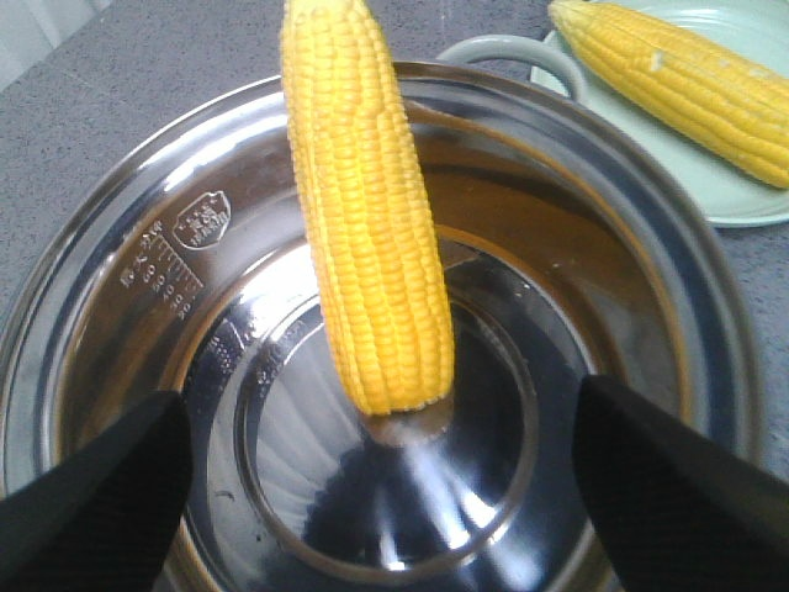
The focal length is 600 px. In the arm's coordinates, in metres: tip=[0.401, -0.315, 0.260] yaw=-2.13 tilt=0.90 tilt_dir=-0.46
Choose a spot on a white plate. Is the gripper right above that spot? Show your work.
White plate: at (752, 27)
Where the gripper would land: (416, 520)
Offset right in the image ≈ 0.221 m
Offset up in the image ≈ 0.289 m
Image right, in the arm's axes = (cos(yaw), sin(yaw)) = (cos(-2.13), sin(-2.13)) = (-0.531, -0.848)
Image up, in the arm's axes = (-sin(yaw), cos(yaw)) = (0.848, -0.531)
Move = offset right × image right + offset up × image up = 0.221 × (-0.531, -0.848) + 0.289 × (0.848, -0.531) = (0.128, -0.341) m
New position = tip + move = (0.401, -0.315) + (0.128, -0.341) = (0.529, -0.656) m
Length of the move = √(0.128² + (-0.341)²) = 0.364 m
Lined up (within 0.02 m)? 0.364 ≥ 0.02, so no
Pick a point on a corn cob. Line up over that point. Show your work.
Corn cob: at (713, 95)
Where the gripper would land: (416, 520)
Offset right in the image ≈ 0.164 m
Offset up in the image ≈ 0.207 m
Image right, in the arm's axes = (cos(yaw), sin(yaw)) = (cos(-2.13), sin(-2.13)) = (-0.531, -0.848)
Image up, in the arm's axes = (-sin(yaw), cos(yaw)) = (0.848, -0.531)
Move = offset right × image right + offset up × image up = 0.164 × (-0.531, -0.848) + 0.207 × (0.848, -0.531) = (0.088, -0.249) m
New position = tip + move = (0.401, -0.315) + (0.088, -0.249) = (0.489, -0.564) m
Length of the move = √(0.088² + (-0.249)²) = 0.264 m
Lined up before the move (within 0.02 m)? 0.264 ≥ 0.02, so no
